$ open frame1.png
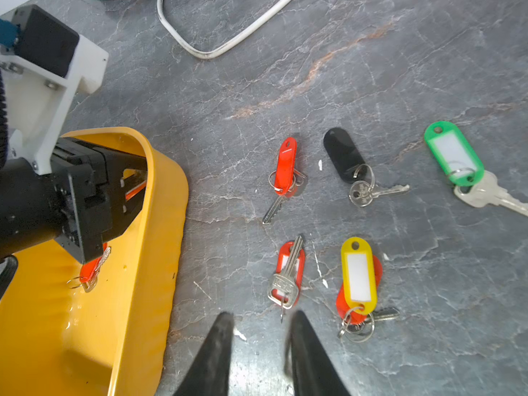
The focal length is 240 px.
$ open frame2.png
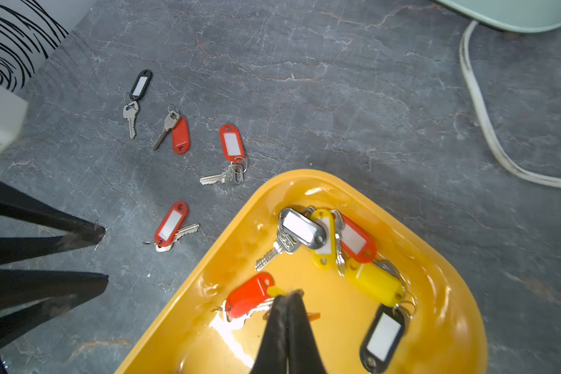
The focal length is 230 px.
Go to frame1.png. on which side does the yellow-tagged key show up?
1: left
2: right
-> 2
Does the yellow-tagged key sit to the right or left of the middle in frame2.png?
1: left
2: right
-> 2
